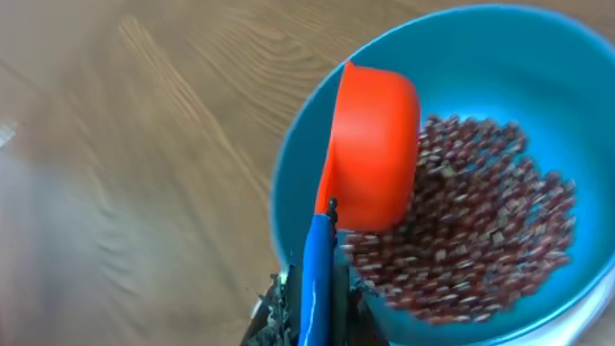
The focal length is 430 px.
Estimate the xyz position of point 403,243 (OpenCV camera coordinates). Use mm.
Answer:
(50, 36, 221)

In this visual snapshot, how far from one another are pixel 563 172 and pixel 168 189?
37.5 centimetres

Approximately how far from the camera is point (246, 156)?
418 millimetres

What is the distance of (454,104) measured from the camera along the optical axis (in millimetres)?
255

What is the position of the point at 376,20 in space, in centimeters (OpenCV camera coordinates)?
(6.8, -15.0, 41.0)

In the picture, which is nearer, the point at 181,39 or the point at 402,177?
the point at 402,177

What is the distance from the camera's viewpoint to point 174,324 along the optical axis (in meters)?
0.36

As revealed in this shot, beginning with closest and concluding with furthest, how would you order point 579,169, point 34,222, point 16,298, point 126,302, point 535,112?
point 579,169, point 535,112, point 126,302, point 16,298, point 34,222

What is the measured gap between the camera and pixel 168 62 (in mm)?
611

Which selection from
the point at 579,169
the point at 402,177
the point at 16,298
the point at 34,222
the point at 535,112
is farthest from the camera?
the point at 34,222

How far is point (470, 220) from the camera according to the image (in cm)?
21.3

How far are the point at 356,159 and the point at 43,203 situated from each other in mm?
603

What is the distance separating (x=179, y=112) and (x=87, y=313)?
0.789 feet

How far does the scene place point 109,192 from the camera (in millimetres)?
525

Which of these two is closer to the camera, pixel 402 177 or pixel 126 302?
pixel 402 177

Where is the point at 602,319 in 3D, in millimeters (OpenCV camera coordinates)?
(148, 73, 208)

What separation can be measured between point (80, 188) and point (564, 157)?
1.838 ft

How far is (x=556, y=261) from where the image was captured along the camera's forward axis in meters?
0.19

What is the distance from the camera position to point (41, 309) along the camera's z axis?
0.48 metres

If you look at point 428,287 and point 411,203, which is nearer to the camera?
point 428,287

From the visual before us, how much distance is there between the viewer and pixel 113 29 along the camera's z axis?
809mm

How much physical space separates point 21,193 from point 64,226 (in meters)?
0.18

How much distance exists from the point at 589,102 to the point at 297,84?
0.938 feet
